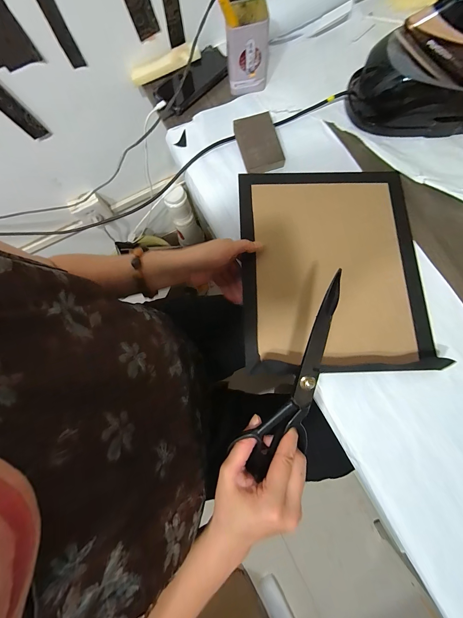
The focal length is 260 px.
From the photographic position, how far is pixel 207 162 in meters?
0.49

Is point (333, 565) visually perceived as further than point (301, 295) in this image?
Yes

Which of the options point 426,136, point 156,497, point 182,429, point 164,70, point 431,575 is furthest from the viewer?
point 164,70

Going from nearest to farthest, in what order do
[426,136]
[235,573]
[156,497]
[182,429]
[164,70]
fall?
[156,497]
[182,429]
[426,136]
[164,70]
[235,573]

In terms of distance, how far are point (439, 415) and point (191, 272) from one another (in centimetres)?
41.0

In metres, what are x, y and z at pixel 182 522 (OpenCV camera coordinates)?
(-0.046, 0.196, 0.256)

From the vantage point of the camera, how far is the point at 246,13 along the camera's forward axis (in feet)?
1.39

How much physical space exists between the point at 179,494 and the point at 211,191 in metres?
0.47

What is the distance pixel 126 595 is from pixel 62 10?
2.503ft

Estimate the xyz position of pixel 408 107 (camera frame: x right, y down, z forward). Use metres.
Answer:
(0.321, -0.368, 0.457)

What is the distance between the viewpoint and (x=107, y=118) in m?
0.58

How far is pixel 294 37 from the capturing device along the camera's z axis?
533 millimetres

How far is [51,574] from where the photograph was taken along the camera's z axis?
0.502 ft

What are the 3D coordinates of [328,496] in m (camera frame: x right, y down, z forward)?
(0.369, 0.704, 1.046)

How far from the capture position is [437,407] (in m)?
0.39

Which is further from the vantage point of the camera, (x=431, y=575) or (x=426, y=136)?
(x=426, y=136)

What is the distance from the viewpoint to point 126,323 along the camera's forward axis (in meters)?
0.27

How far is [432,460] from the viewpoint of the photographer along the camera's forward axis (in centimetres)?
37.7

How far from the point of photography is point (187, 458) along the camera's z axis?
0.28 meters

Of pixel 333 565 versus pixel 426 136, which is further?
pixel 333 565

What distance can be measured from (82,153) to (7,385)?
680 millimetres

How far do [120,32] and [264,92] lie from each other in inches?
11.38
